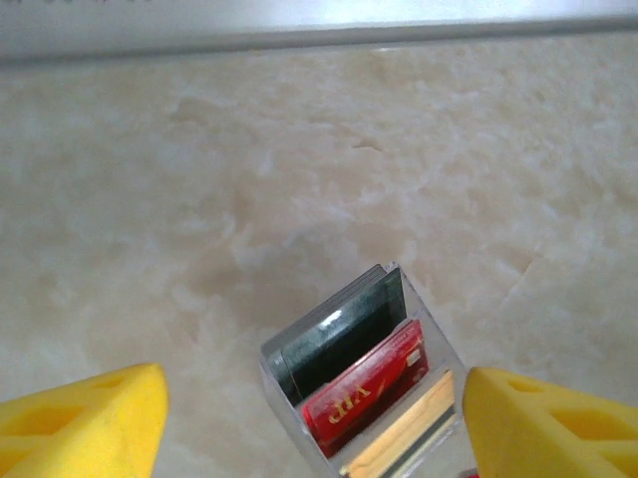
The range from the camera to the credit cards near <367, 384> is 0.23 metres.
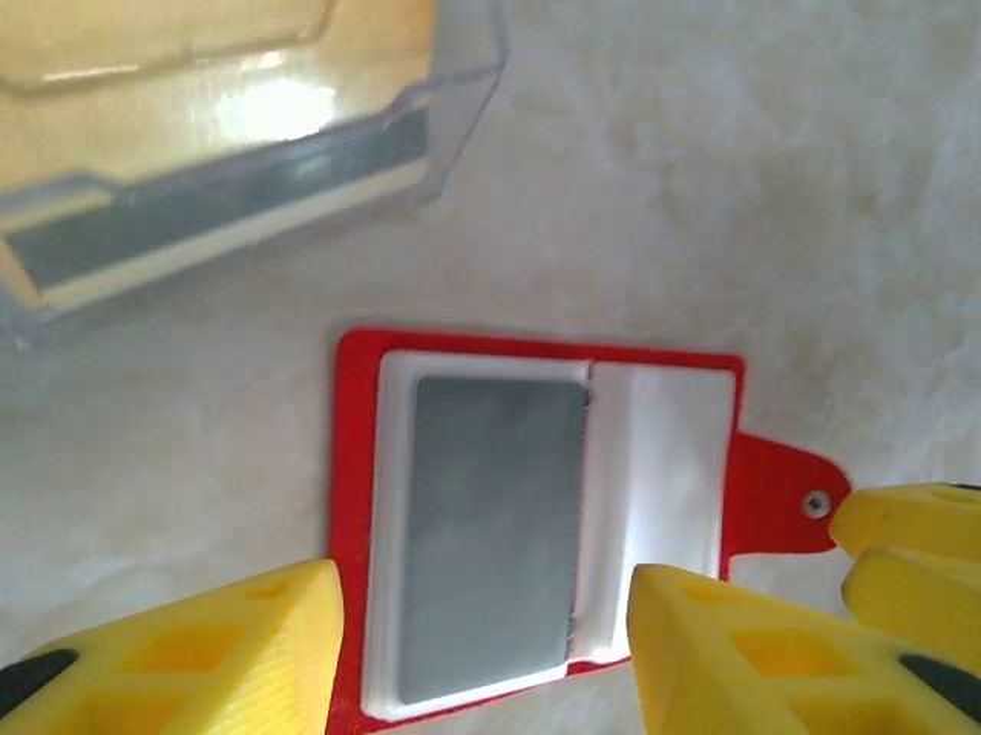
The range from the camera to the card holder near <659, 473> is 0.20 metres.
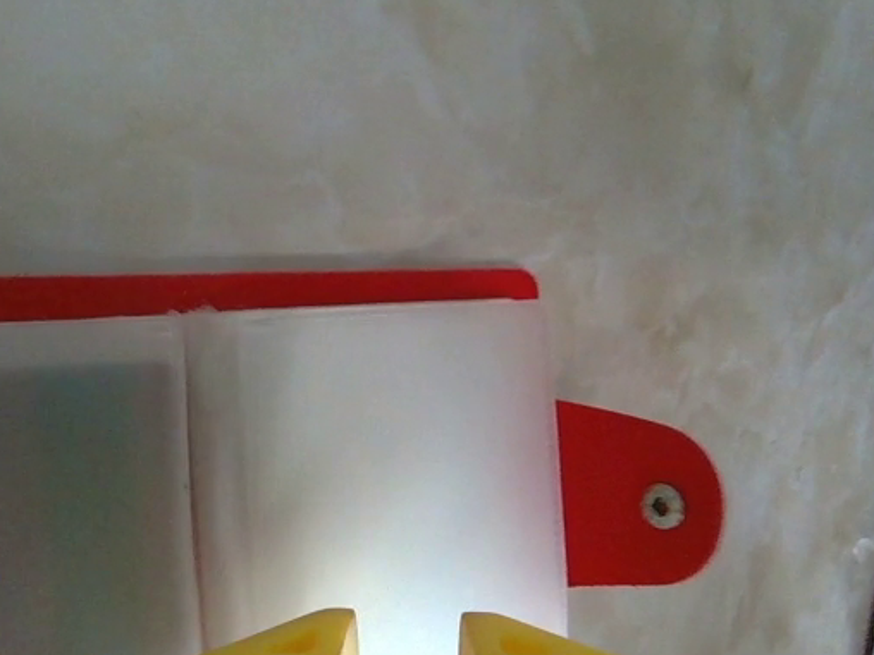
The range from the camera to the grey shade near <19, 530> is 0.09 metres.
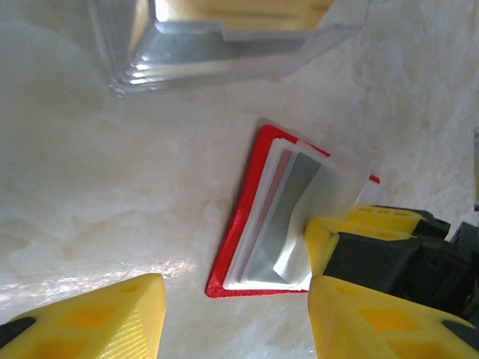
The range from the camera to the holder near <236, 232> is 0.17 metres.
